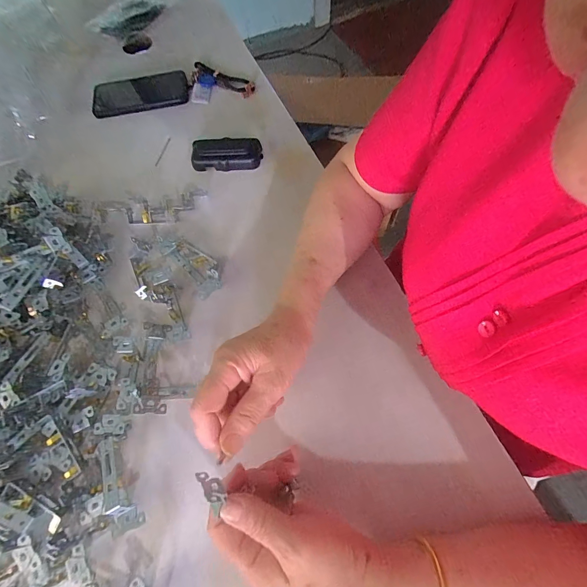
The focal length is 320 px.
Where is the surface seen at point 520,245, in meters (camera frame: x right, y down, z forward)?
(0.150, -0.032, 0.212)

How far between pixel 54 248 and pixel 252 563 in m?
0.399

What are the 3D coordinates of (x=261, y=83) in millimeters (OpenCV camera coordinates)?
(-58, -388, 590)

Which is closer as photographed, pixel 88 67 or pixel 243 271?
pixel 243 271

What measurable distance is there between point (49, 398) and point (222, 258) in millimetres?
252

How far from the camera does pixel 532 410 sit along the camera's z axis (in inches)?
8.72

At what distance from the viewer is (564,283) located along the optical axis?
7.55 inches

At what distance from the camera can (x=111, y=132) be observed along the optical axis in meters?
0.566

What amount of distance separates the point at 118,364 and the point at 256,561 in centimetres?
27.0

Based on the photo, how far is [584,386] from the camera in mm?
194

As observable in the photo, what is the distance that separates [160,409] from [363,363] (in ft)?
0.754

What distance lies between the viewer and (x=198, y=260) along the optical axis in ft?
1.415

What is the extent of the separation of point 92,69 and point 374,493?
84.4 cm

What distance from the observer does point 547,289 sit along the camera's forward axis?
0.201 meters

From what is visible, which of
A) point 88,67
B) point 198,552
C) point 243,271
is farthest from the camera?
point 88,67

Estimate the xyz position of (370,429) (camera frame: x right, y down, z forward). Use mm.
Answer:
(84, 149, 348)

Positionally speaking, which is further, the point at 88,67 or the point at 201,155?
the point at 88,67

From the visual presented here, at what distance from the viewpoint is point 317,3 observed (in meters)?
2.032

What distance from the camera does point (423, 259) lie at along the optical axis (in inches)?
10.68

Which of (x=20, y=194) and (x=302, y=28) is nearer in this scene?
(x=20, y=194)

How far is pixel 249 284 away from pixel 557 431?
331 millimetres

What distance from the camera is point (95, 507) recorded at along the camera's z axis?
1.023 ft

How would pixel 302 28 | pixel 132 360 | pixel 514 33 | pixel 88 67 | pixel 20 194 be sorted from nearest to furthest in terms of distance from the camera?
pixel 514 33
pixel 132 360
pixel 20 194
pixel 88 67
pixel 302 28
